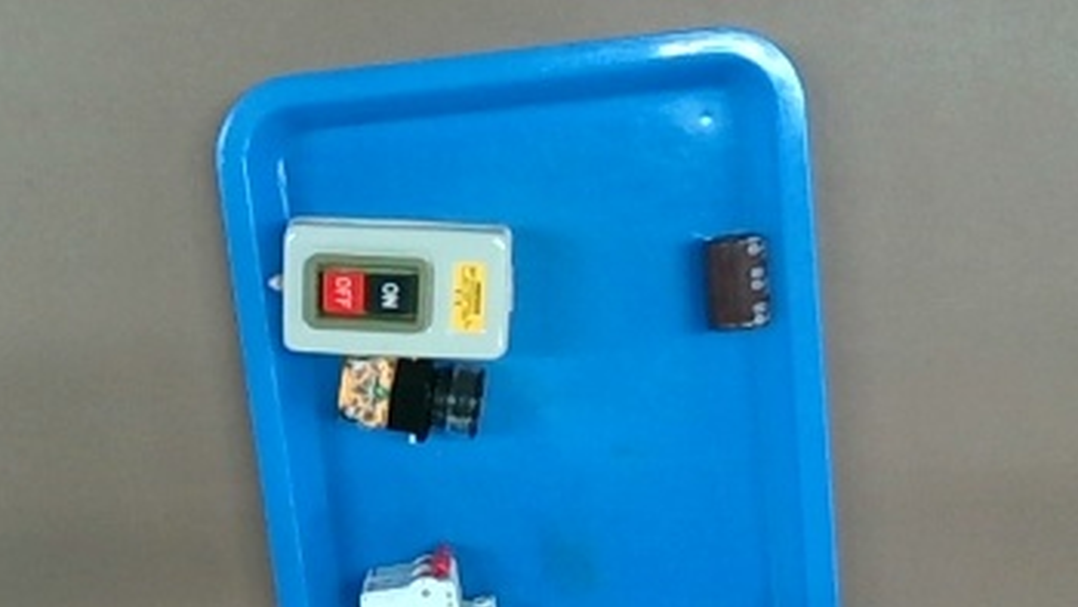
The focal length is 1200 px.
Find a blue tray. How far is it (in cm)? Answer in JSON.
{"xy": [636, 503], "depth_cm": 58.5}
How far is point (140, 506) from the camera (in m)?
0.59
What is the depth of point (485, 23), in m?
0.55
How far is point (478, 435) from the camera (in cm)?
58.0
